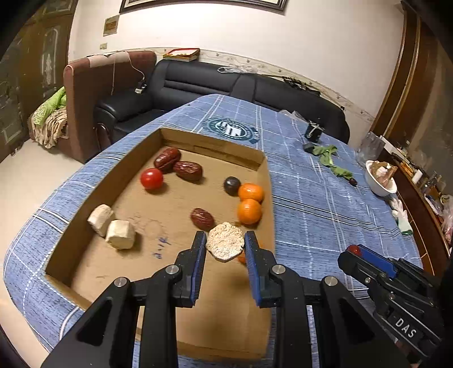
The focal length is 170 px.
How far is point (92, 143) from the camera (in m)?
1.180
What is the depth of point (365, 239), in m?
0.260
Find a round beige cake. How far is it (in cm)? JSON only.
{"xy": [225, 246], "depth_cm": 11.5}
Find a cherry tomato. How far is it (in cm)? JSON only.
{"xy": [152, 178], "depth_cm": 21.3}
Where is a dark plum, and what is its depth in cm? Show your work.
Position in the image: (232, 185)
Edges: (228, 194), (234, 176)
Size in pixels = √((234 − 228)² + (194 − 176)²) = 19 px
Real size ≈ 2.8 cm
Distance = focal length × real size / size in pixels = 170 × 2.8 / 19 = 25.1 cm
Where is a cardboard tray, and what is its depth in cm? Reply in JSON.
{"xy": [266, 170], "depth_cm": 27.6}
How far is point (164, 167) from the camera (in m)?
0.252
